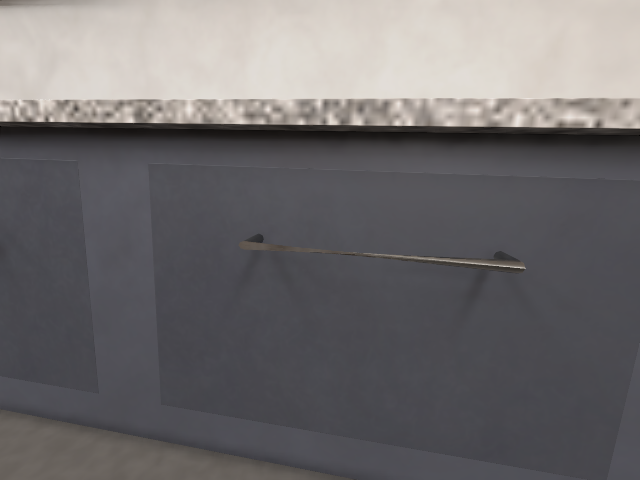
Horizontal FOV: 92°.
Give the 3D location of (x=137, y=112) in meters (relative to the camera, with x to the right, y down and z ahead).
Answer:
(-0.396, -0.277, 0.674)

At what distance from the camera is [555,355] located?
2.175 ft

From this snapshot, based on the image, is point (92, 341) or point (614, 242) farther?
point (92, 341)

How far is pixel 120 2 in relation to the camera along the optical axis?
6.699 feet

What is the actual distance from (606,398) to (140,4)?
9.569 ft

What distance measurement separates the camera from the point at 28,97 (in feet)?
7.472

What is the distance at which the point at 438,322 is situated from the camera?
2.280 ft

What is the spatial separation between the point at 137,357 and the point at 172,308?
0.636ft

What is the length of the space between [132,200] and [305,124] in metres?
0.489

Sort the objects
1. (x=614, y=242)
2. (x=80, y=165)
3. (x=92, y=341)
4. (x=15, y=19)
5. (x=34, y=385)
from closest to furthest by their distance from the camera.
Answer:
(x=614, y=242)
(x=80, y=165)
(x=92, y=341)
(x=34, y=385)
(x=15, y=19)

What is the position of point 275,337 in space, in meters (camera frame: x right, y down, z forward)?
(-0.111, 0.242, 0.772)

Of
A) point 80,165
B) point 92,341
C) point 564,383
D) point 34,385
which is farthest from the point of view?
point 34,385

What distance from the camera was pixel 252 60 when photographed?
195.6 centimetres

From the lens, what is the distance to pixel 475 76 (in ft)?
5.765

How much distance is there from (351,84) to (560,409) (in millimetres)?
1808

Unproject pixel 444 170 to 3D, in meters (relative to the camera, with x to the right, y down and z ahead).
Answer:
(0.257, -0.144, 0.642)

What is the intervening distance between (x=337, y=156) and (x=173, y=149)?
39.3 cm

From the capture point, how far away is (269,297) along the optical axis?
757 mm

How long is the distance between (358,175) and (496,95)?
1.570 metres

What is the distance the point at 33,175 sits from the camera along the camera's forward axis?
0.817m

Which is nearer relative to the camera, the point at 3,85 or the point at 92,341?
the point at 92,341

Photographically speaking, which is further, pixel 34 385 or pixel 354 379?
pixel 34 385

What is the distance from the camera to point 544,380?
26.60 inches
